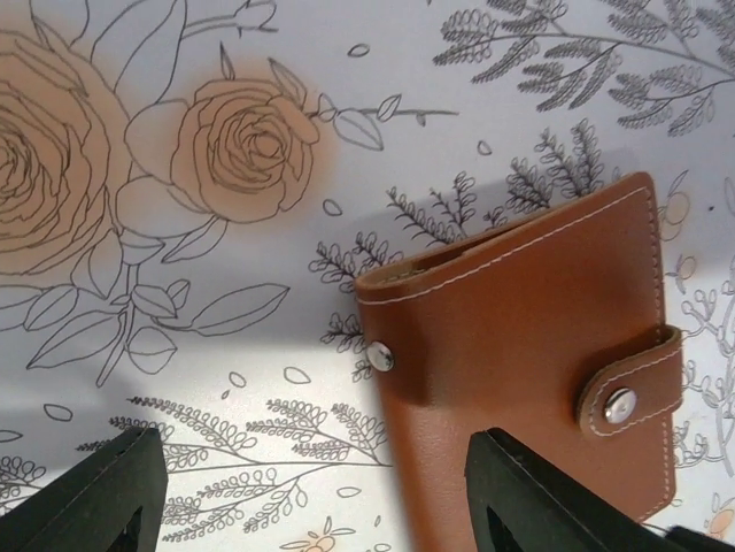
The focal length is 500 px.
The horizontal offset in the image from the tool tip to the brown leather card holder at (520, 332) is 45 millimetres to the right.
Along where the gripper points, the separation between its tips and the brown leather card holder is 22 millimetres.
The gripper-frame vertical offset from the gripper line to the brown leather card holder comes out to 14 millimetres up.
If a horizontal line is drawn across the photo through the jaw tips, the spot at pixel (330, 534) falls below it.
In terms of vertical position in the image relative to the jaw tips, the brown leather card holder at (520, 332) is further up.
